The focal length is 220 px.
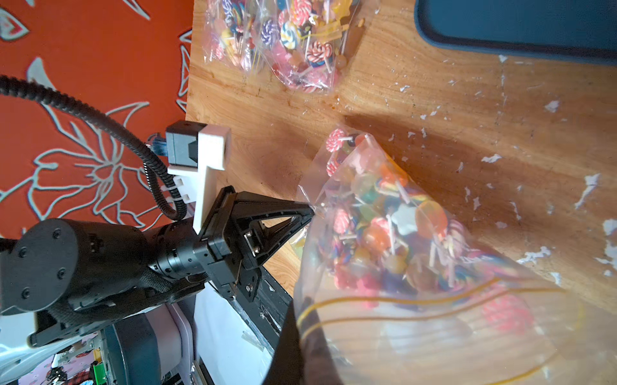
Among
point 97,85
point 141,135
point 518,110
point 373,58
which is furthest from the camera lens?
point 141,135

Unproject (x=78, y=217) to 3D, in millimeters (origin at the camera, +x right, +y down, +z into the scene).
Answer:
(-525, 65, 507)

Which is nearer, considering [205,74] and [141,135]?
[205,74]

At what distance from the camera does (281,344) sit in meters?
0.07

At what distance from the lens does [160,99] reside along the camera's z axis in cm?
53.1

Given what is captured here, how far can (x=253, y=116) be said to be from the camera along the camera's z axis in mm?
364

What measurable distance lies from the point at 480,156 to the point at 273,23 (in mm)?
265

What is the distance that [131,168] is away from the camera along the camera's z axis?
0.55m

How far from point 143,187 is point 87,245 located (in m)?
0.50

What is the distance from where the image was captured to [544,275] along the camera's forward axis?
15.9cm

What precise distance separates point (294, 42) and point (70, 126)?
0.50m

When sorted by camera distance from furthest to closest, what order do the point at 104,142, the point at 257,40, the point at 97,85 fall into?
the point at 104,142 → the point at 97,85 → the point at 257,40

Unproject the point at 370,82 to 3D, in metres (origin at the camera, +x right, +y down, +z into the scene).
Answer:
(0.073, -0.105, 0.232)

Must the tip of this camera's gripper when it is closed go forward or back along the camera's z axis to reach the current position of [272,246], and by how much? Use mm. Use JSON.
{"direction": "forward", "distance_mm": 125}

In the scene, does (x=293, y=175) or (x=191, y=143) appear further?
(x=293, y=175)

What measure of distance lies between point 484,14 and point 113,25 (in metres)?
0.61

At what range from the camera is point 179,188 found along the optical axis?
199mm

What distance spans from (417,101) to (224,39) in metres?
0.32

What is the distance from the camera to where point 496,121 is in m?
0.17

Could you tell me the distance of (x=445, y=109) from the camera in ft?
0.62

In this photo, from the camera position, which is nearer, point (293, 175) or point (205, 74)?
point (293, 175)

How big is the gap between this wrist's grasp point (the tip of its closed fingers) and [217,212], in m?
0.14

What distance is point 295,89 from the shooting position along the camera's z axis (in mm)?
300

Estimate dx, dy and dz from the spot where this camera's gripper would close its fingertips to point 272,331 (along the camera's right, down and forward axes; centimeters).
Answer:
(-5.3, 18.8, 28.8)

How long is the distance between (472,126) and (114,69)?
632mm

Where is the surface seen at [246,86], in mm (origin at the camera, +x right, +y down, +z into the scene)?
(-95, -161, 370)

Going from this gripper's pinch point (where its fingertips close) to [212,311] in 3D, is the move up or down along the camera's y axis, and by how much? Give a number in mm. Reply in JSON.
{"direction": "down", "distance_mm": 236}
